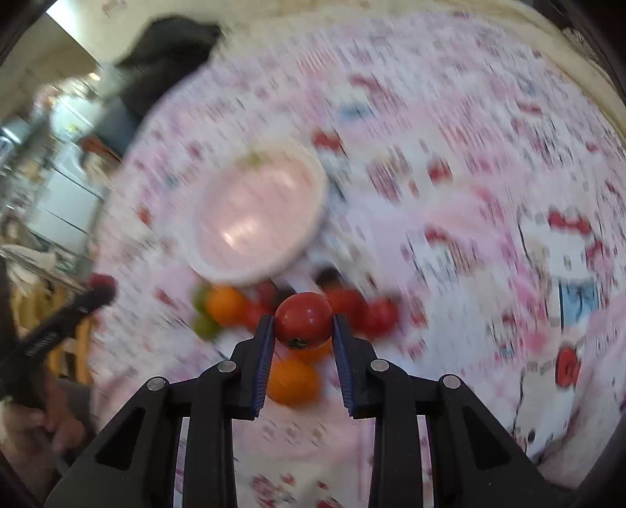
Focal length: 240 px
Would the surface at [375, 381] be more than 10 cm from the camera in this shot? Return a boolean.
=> False
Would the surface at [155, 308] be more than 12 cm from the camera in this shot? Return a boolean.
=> True
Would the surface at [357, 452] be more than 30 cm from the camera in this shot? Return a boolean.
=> False
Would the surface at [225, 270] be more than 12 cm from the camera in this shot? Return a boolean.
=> True
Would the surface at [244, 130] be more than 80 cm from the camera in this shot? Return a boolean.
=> False
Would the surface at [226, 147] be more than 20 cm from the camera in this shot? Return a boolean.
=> True
